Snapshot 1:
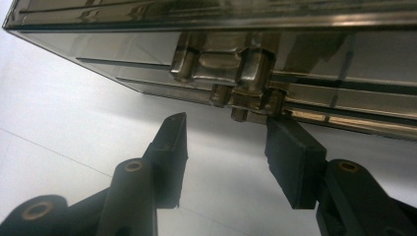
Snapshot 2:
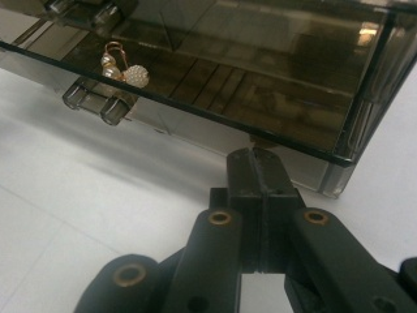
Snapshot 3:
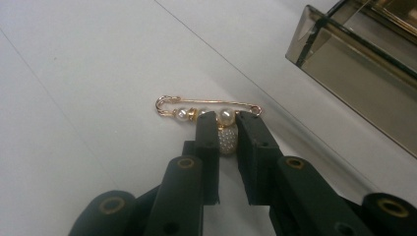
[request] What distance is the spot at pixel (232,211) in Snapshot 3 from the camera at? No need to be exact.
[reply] Estimated at 10 cm.
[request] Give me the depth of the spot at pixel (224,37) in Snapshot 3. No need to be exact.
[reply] About 13 cm.
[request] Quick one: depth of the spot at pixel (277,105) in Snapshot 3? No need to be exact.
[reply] Roughly 12 cm from the viewpoint.
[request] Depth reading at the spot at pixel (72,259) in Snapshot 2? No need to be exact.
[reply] 16 cm or so.
